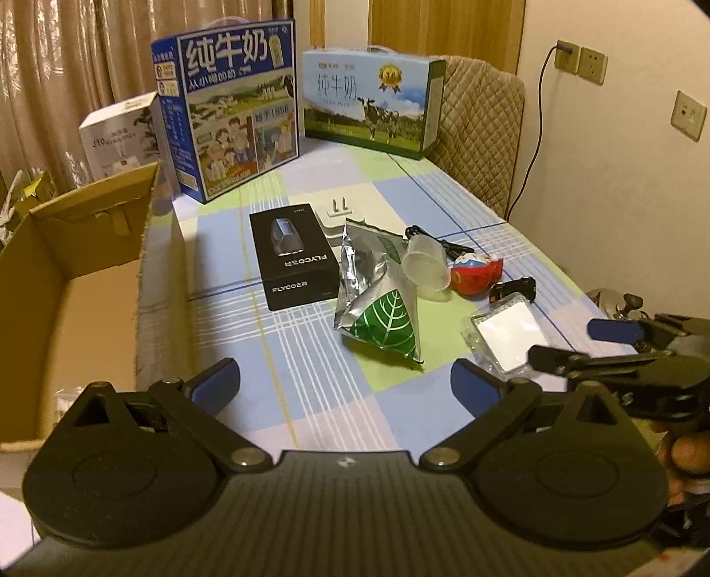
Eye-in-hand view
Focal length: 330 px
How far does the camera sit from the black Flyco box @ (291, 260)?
33.1 centimetres
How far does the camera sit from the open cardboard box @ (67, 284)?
34.4 centimetres
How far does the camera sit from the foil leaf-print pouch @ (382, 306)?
29.6 centimetres
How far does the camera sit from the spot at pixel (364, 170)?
57.4 centimetres
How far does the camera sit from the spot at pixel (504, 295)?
33.0 centimetres
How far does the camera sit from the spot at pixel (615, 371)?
12.7 centimetres
